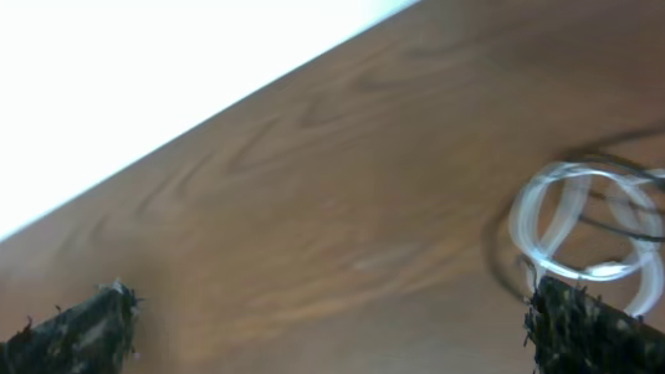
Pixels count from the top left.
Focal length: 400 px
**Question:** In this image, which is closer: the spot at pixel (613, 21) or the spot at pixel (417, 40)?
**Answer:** The nearer one is the spot at pixel (613, 21).

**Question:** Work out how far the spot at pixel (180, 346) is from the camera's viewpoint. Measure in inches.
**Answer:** Maybe 22 in.

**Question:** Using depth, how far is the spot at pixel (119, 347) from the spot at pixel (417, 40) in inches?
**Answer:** 20 in or so.

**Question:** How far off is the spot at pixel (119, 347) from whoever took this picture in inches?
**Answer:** Around 4 in.

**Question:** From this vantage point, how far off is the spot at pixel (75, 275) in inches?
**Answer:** The camera is 27 in from the spot at pixel (75, 275).

